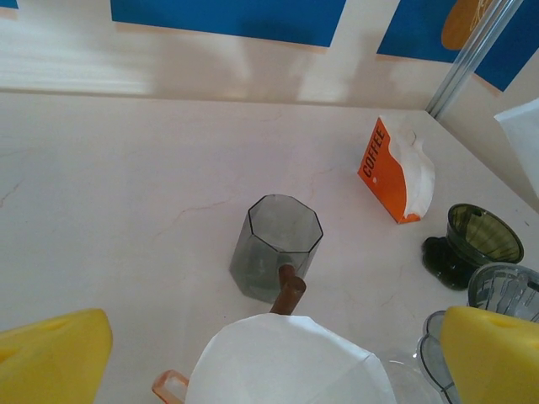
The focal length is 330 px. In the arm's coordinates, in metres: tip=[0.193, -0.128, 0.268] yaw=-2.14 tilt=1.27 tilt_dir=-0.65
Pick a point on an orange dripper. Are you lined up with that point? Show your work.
Orange dripper: at (168, 387)
Where the gripper would land, going straight down: below the picture
Offset right in the picture ≈ -0.033 m
Offset up in the picture ≈ 0.038 m
Picture right, in the arm's axes = (cos(yaw), sin(yaw)) = (cos(-2.14), sin(-2.14)) = (-0.539, -0.842)
Picture up, in the arm's axes = (-sin(yaw), cos(yaw)) = (0.842, -0.539)
Move = offset right × picture right + offset up × picture up = -0.033 × (-0.539, -0.842) + 0.038 × (0.842, -0.539) = (0.050, 0.007) m
Target = tip + move = (0.193, -0.128) + (0.050, 0.007) = (0.243, -0.121) m
Distance to move = √(0.050² + 0.007²) = 0.050 m
Lined up (within 0.02 m)? 0.050 ≥ 0.02, so no
